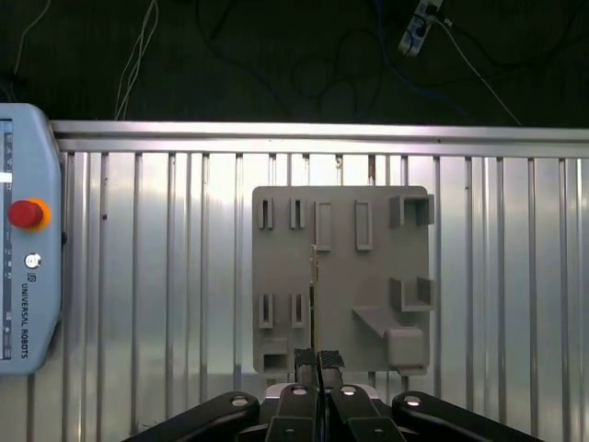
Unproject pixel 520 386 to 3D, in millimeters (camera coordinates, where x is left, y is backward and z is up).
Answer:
(-275, -436, -193)

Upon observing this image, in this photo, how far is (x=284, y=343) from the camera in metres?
0.404

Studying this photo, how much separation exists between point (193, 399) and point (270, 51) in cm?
119.0

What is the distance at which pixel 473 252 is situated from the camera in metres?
0.441

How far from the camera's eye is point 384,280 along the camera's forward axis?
0.427 metres

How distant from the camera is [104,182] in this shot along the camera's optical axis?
434 millimetres

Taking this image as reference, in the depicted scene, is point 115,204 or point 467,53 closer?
point 115,204

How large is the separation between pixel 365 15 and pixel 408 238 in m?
1.167

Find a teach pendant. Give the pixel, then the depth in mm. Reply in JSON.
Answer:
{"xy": [28, 276], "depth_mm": 388}

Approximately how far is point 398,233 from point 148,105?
113.2 centimetres

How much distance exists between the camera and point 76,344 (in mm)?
421

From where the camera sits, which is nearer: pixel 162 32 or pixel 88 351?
pixel 88 351

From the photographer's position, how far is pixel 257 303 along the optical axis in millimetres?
421

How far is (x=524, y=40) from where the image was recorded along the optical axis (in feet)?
4.322

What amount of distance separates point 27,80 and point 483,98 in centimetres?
162.7

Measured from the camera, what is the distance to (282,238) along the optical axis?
0.426m

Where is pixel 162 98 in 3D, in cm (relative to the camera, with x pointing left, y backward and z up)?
(45.7, -127.0, 44.9)
